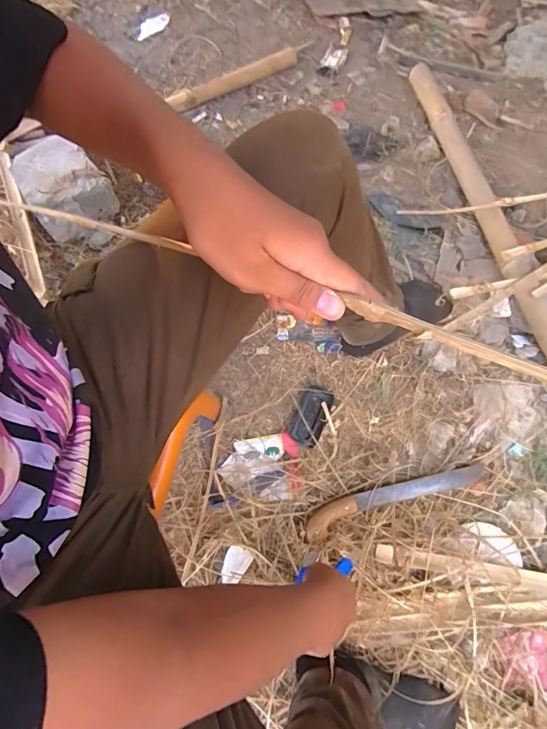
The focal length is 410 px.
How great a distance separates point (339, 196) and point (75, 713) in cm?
41.4

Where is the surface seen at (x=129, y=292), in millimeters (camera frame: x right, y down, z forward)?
(-140, -70, 400)

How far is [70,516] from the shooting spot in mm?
311

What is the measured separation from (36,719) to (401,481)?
24.70 inches

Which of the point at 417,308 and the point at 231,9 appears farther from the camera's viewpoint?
the point at 231,9

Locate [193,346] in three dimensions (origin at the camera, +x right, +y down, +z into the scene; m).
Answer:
(-0.081, -0.018, 0.412)

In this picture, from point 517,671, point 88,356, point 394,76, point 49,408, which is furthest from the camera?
point 394,76

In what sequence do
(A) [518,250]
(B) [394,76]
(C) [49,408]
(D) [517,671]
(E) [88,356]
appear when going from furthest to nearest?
1. (B) [394,76]
2. (A) [518,250]
3. (D) [517,671]
4. (E) [88,356]
5. (C) [49,408]

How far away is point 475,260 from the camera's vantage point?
88.3 cm

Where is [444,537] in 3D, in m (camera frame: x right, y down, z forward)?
(0.279, 0.284, 0.675)

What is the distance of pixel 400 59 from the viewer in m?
1.052

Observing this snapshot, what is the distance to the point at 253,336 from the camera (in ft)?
2.591

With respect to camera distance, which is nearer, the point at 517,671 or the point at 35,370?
the point at 35,370

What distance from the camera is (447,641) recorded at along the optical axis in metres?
0.632

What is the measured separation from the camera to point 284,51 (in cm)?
103.0

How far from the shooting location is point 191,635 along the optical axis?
24.7 cm

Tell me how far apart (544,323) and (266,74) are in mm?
877

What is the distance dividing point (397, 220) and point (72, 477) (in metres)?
0.811

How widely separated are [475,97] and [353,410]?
2.746 ft

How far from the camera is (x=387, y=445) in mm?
742

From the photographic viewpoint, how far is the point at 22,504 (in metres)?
0.280

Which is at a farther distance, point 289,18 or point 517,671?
point 289,18

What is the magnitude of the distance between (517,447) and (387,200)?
0.562 metres
